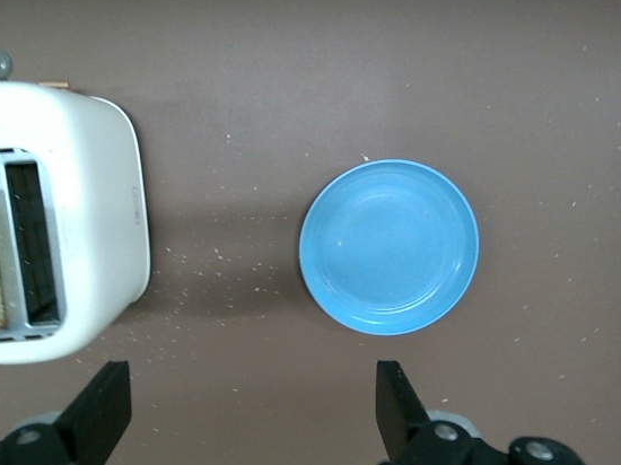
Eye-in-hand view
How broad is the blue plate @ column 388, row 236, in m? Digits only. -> 0.199
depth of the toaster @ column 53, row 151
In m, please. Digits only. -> 0.323
